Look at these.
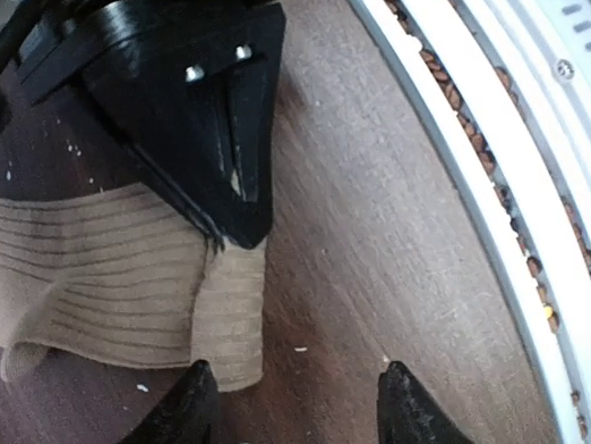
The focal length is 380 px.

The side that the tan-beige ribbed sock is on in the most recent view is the left.
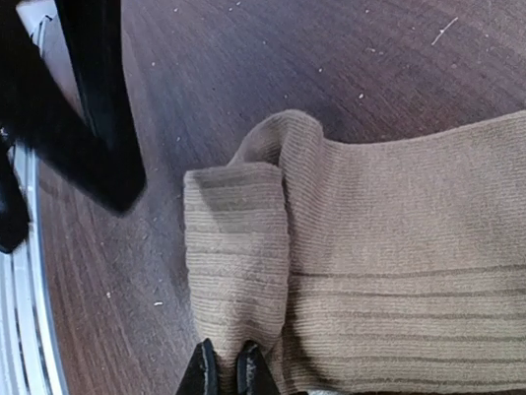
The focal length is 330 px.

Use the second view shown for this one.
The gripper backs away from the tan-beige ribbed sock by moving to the left.
